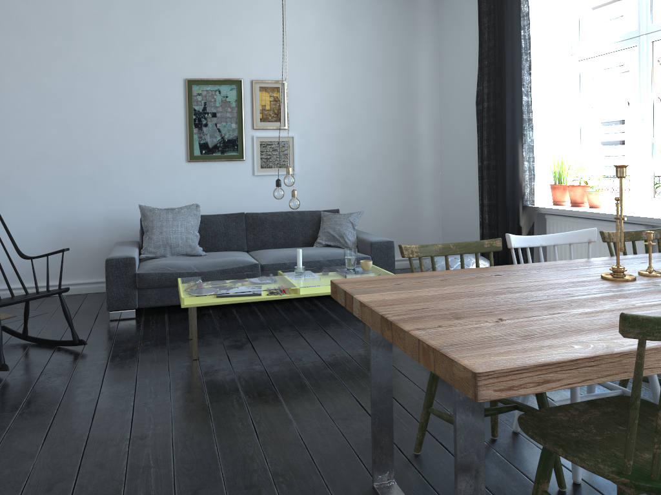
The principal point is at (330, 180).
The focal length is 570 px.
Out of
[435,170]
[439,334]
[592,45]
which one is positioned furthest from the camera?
[435,170]

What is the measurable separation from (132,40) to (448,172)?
11.5 ft

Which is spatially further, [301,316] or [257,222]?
[257,222]

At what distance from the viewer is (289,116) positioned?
19.2 feet

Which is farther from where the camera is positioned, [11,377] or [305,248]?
[305,248]

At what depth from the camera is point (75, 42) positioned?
5264 millimetres

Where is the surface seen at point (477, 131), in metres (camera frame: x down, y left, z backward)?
(-0.45, -1.39, -5.36)

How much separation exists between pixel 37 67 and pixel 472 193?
4299 mm

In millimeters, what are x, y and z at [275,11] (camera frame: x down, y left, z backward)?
(-1722, 563, -5798)

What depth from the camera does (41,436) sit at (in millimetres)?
2454

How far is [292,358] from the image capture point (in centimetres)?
338

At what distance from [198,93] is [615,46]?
3724 millimetres

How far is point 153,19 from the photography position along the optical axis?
5457 mm

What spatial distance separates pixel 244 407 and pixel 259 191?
10.6ft

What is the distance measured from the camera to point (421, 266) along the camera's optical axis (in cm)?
226

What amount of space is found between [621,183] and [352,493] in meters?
1.44

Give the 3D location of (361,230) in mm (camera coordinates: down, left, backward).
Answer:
(544, -336, -6104)

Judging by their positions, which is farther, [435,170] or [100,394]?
[435,170]

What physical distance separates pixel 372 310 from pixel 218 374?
1763 mm

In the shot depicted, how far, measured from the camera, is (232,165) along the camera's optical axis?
570 cm

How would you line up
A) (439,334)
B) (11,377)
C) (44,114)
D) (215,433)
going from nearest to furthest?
(439,334)
(215,433)
(11,377)
(44,114)

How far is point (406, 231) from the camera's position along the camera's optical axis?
6255mm

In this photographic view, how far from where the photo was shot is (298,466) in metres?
2.16
